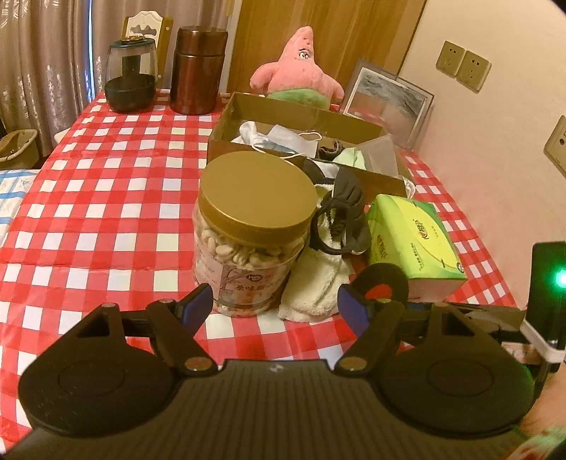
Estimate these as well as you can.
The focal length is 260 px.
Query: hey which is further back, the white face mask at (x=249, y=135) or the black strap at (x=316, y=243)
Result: The white face mask.
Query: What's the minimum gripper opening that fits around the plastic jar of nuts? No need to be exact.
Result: Around 4 inches.
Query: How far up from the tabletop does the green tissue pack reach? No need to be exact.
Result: Around 4 inches.
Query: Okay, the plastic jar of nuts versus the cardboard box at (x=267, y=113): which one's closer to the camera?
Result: The plastic jar of nuts.
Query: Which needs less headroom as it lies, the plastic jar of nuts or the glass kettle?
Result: The plastic jar of nuts.
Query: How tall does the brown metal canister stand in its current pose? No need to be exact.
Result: Around 7 inches.
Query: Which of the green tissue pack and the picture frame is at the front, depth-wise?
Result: The green tissue pack.
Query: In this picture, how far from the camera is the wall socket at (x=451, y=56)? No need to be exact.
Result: Around 18 inches.
